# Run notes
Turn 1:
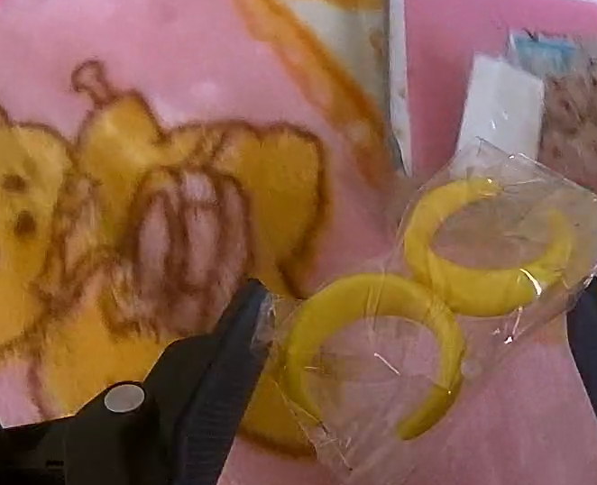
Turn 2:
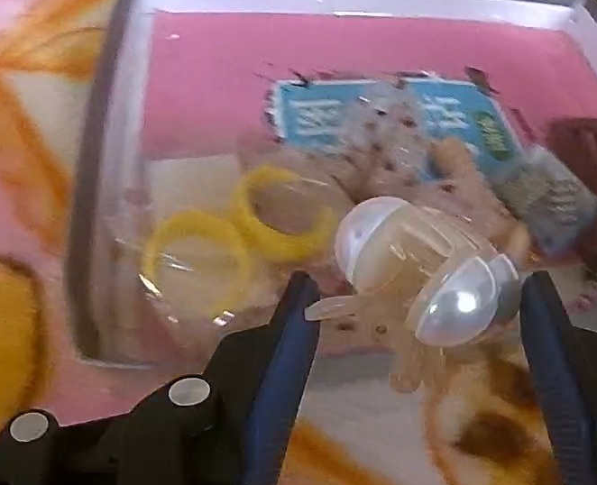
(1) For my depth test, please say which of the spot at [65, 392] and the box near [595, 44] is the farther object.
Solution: the box near [595, 44]
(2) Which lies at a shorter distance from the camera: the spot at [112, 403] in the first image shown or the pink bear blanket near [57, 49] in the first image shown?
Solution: the spot at [112, 403] in the first image shown
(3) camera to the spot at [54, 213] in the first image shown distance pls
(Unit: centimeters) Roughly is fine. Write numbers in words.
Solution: twenty-three centimetres
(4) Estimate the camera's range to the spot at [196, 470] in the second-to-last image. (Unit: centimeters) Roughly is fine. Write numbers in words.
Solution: eight centimetres
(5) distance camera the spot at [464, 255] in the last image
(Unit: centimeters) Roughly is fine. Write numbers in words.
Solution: ten centimetres
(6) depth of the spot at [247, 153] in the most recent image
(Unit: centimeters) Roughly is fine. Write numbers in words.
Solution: twenty-five centimetres
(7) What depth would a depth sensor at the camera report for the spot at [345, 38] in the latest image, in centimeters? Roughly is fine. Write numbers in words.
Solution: thirty centimetres
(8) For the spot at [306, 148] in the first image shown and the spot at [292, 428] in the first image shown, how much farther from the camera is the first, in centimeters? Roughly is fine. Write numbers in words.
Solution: eight centimetres
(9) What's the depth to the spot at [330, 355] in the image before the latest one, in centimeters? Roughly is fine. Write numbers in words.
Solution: eleven centimetres
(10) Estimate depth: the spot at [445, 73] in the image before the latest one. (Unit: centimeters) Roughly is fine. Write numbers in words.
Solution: twenty-nine centimetres
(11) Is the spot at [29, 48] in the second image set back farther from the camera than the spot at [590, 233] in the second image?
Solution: yes
